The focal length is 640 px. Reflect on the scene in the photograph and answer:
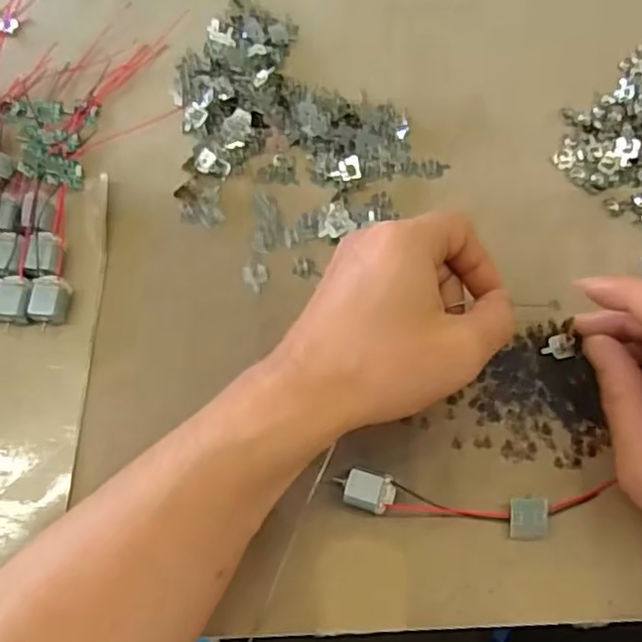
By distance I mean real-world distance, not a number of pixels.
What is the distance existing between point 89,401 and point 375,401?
0.167 m

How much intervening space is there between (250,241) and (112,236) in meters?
0.079

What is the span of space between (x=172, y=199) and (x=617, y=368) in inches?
10.14

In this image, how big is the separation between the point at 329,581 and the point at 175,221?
21.5 centimetres

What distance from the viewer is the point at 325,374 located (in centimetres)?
25.8

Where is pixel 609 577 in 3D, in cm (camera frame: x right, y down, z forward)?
(13.9, 12.3, 30.0)

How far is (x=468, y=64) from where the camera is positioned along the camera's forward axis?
0.405 meters

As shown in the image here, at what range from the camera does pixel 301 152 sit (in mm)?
387

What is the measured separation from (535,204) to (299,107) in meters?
0.151

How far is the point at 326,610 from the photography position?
11.80 inches

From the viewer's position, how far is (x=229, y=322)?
1.163 ft

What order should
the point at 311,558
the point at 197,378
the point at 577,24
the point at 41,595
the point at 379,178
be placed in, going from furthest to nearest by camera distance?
the point at 577,24 → the point at 379,178 → the point at 197,378 → the point at 311,558 → the point at 41,595

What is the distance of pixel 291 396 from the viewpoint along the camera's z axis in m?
0.258

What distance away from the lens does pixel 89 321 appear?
1.165 feet

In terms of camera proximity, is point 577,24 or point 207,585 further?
point 577,24

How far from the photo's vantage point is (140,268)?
1.169 feet

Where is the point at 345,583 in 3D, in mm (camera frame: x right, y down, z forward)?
(12, 127, 304)

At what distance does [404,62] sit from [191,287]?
196 mm

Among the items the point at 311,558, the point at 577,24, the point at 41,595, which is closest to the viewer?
the point at 41,595

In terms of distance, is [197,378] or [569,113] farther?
[569,113]

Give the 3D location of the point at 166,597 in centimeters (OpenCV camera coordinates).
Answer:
(-6.1, 11.0, 25.1)

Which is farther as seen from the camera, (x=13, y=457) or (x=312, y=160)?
(x=312, y=160)

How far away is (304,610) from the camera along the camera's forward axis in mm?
299
